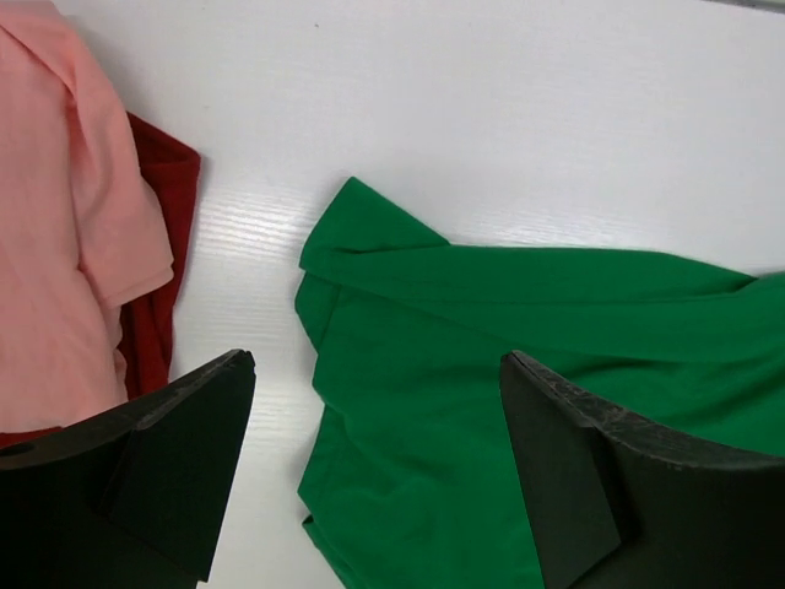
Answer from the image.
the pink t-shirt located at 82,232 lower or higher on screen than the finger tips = higher
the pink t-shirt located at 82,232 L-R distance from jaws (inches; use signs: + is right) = -6.0
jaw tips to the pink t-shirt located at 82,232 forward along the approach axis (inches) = 3.8
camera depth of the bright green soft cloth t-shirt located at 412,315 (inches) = 11.6
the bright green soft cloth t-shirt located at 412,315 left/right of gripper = right
